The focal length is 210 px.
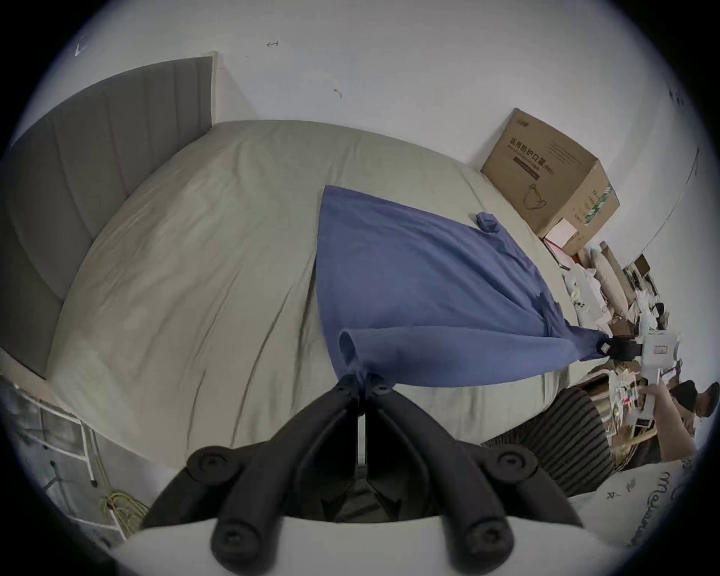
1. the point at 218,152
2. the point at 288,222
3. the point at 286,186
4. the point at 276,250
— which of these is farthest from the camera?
the point at 218,152

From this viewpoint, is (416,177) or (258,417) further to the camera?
(416,177)

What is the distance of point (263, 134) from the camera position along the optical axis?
587 mm

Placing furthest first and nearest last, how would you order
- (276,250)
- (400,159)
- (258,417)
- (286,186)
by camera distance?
(400,159) → (286,186) → (276,250) → (258,417)

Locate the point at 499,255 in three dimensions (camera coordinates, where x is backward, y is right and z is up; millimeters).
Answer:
(-463, 352, 85)

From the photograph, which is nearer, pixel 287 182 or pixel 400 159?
pixel 287 182

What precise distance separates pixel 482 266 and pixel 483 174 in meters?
0.993

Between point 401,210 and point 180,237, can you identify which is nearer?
point 180,237

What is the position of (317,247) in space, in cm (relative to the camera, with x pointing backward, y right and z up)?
(-33.1, -6.9, 6.7)

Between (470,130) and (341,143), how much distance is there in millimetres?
786

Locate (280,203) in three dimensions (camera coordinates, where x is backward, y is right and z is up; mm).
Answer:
(-372, -154, 165)

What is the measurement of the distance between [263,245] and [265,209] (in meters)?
0.094

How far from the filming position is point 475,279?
1.260ft

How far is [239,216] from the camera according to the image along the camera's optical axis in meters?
0.329

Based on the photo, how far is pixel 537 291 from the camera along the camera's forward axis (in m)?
0.439

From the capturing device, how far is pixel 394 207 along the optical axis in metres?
0.443

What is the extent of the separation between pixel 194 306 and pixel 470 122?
135.8 centimetres

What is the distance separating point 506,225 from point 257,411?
857 millimetres

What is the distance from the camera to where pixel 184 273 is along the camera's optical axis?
0.799 ft

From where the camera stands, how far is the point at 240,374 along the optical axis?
0.205 meters

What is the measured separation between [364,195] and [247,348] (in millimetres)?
383

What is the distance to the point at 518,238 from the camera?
61.1 cm

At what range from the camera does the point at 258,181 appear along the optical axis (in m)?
0.400
